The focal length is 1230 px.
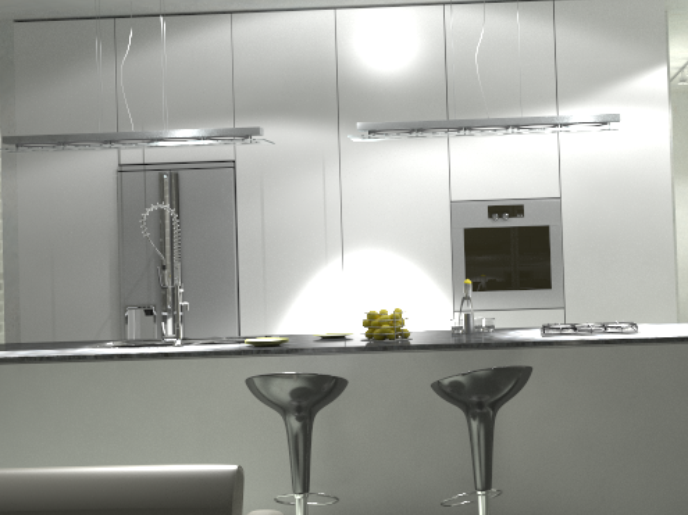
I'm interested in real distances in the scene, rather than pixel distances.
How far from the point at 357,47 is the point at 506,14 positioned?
974 mm

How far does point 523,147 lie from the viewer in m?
7.73

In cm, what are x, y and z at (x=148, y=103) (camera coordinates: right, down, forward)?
(-125, -100, 807)

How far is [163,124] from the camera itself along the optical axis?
8060 millimetres

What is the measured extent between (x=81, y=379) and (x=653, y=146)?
3.75 m

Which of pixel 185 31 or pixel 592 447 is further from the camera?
pixel 185 31

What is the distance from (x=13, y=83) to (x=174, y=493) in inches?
179

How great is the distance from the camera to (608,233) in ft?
25.1

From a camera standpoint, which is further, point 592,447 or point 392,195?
point 392,195

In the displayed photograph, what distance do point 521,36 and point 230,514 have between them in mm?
4353

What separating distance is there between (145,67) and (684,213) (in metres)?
7.13

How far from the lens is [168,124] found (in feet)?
26.4

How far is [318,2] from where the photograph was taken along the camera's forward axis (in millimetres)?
7743

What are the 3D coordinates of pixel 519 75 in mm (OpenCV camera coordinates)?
(1109, -1156, 7727)

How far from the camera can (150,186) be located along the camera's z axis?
8035 millimetres

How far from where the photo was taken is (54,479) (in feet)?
14.7

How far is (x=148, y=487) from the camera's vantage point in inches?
174

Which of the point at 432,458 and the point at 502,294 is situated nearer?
the point at 432,458

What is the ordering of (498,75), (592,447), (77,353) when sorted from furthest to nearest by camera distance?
(498,75) → (77,353) → (592,447)

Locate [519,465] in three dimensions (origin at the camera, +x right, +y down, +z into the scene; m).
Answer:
(0.84, 1.00, 5.88)

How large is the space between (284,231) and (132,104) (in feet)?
4.20

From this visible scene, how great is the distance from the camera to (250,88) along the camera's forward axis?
7.97 meters

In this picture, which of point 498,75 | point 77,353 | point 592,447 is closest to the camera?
point 592,447
